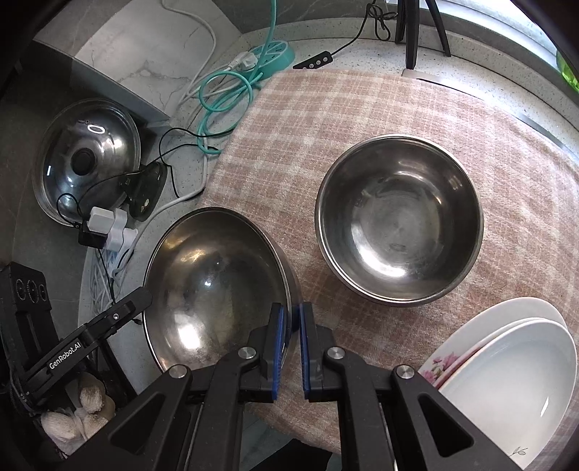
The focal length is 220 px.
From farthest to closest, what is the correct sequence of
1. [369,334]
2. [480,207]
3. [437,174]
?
1. [369,334]
2. [437,174]
3. [480,207]

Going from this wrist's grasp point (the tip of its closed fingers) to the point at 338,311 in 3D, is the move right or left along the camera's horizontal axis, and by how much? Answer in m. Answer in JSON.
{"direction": "right", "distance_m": 0.039}

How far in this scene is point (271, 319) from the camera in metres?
0.103

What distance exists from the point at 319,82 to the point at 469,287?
293 mm

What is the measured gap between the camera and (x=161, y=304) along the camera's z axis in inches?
6.89

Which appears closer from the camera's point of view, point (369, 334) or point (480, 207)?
point (480, 207)

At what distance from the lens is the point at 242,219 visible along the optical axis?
15.1 centimetres

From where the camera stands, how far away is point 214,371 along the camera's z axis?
0.221 feet

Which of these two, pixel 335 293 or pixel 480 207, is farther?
pixel 335 293

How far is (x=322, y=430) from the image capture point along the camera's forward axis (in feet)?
0.547

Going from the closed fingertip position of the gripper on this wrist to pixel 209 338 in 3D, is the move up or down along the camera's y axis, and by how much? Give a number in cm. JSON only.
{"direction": "down", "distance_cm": 3.8}

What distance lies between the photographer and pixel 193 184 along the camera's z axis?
0.334 meters

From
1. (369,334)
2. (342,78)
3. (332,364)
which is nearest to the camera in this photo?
(332,364)

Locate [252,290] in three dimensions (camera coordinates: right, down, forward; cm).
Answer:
(-2.9, 2.9, 16.7)

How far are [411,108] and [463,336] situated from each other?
0.224 metres

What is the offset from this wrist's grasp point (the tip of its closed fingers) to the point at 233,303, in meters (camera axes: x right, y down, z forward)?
(-0.047, 0.005, 0.045)

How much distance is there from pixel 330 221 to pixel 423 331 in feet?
0.387

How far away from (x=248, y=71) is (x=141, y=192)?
0.326 metres

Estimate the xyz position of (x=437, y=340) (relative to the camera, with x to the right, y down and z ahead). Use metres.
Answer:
(0.120, 0.072, 0.144)

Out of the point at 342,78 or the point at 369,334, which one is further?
the point at 342,78

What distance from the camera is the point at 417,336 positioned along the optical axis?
0.499 feet

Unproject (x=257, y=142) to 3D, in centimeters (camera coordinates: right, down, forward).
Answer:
(-4.1, -13.4, 24.8)

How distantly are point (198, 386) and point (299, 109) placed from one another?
28.2 cm

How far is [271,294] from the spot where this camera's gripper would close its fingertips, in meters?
0.032

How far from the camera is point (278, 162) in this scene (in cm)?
23.0

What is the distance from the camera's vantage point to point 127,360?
36.2 centimetres

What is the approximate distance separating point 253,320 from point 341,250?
8.4cm
